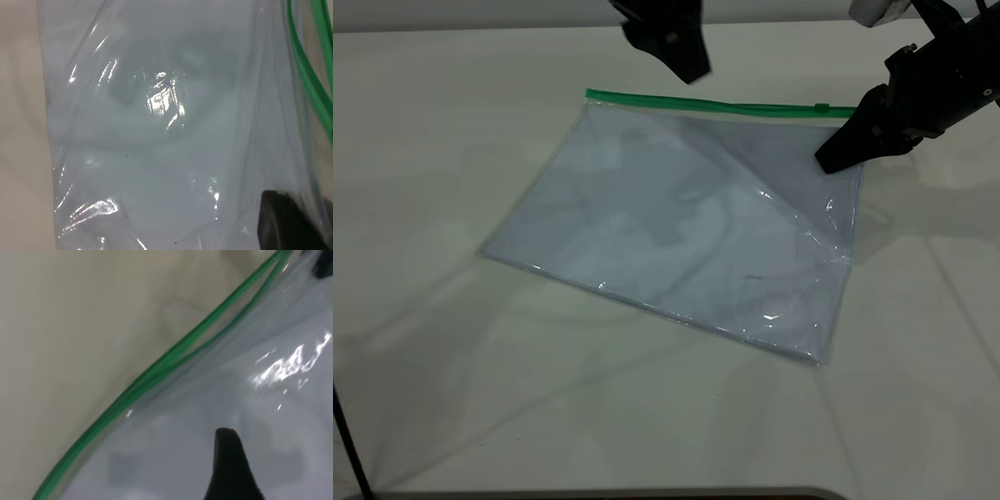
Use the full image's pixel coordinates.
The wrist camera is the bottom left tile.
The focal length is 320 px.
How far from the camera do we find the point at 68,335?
285 millimetres

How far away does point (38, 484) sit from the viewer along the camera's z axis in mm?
271

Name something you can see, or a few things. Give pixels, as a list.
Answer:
- zipper (156, 367)
- bag (234, 380)

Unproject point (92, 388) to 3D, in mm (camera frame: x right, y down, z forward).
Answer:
(-68, 8, 280)

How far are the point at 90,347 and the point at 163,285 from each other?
3.46 inches

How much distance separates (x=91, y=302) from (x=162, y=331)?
0.070 metres

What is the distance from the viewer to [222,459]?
0.332 ft

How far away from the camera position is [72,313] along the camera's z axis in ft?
0.943

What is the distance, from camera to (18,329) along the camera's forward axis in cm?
28.6

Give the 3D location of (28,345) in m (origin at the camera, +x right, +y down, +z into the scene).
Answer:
(-0.126, -0.029, 0.286)

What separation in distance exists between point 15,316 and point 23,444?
113mm

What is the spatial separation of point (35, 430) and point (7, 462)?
0.035 meters

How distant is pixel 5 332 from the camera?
0.941ft

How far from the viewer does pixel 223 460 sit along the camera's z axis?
100 mm

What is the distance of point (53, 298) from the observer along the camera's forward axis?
0.939 ft
